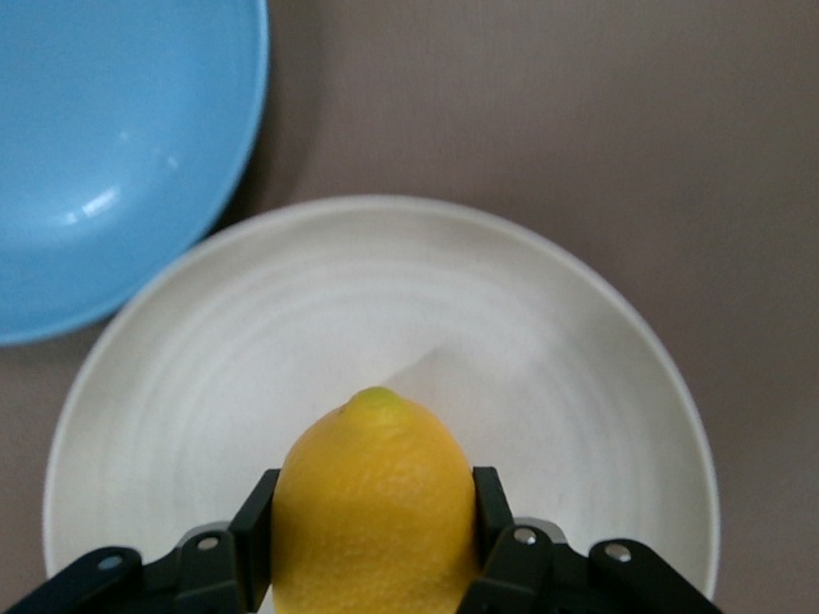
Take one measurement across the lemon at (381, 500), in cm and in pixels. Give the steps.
Physical size ≈ 5.3 cm
Edge pixels: (273, 500), (475, 500)
Size in the image = 475 - 273 = 202 px
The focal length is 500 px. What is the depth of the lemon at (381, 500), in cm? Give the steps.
Distance from the camera = focal length · physical size / size in the image = 500 · 5.3 / 202 = 13.1 cm
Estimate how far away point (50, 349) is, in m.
0.189
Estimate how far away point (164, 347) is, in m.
0.161
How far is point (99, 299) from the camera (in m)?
0.160
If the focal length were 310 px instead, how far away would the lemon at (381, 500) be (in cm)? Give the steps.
Distance from the camera = focal length · physical size / size in the image = 310 · 5.3 / 202 = 8.1 cm
